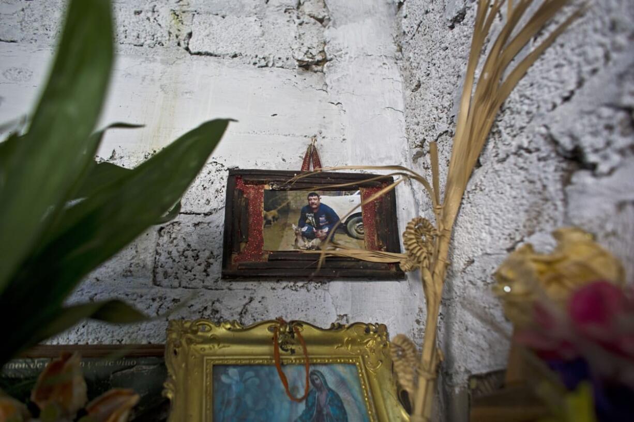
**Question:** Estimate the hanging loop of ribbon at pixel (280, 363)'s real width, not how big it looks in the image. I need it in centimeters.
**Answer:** It's about 4.3 cm across.

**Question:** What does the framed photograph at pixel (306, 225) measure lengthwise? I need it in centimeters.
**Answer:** 26.3 cm, roughly.

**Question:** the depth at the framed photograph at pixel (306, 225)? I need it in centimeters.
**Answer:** The framed photograph at pixel (306, 225) sits about 84.3 cm away.

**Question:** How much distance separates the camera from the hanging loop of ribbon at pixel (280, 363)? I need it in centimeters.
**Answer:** 71.3 cm.

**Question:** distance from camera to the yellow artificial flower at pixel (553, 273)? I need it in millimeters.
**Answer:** Maybe 495 mm.

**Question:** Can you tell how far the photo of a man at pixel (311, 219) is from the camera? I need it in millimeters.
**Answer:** Somewhere near 848 mm.

